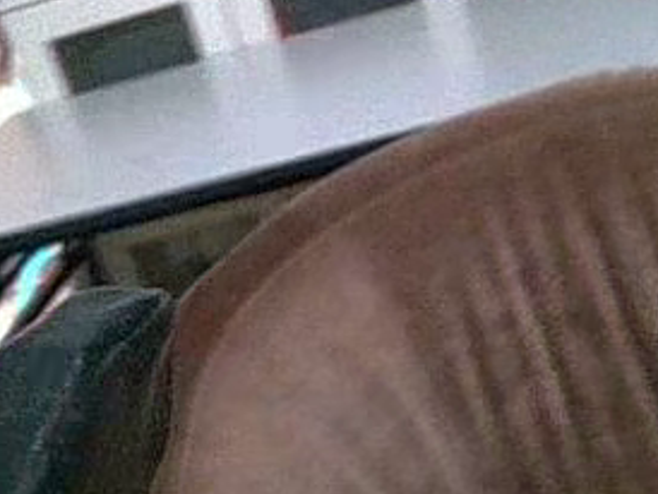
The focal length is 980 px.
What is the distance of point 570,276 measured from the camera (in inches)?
28.86

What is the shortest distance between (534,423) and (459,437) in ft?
0.186

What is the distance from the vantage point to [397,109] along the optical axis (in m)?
0.943

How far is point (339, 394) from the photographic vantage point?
0.695 metres

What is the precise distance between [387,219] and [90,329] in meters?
0.675

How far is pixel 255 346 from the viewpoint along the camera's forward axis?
2.262 feet

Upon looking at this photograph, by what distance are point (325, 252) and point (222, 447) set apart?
17.8 cm

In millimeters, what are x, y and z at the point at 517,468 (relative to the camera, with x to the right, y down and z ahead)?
(141, 166, 727)

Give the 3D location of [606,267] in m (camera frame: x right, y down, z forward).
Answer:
(0.209, 0.016, 0.731)

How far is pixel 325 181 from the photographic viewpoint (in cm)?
81.1

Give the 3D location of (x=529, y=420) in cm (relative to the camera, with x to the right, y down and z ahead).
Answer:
(15.0, 13.0, 72.5)

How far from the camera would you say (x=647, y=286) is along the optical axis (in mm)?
726

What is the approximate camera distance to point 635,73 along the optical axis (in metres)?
0.799

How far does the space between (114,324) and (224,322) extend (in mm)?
621

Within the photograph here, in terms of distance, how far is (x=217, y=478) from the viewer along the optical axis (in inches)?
24.61

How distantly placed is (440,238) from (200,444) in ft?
0.797

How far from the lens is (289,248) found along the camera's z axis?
2.458 feet

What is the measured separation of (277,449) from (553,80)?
44.3cm
